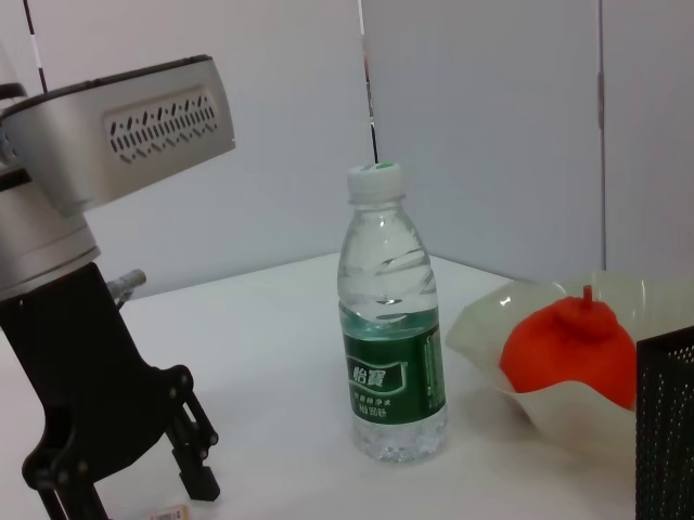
How far back from the lens is the bottle, in millimeters? Leave out the unit. 378
gripper aperture needed for the bottle, in millimeters? Leave out the unit. 58
how long the bottle is, in millimeters? Leave out the unit. 181
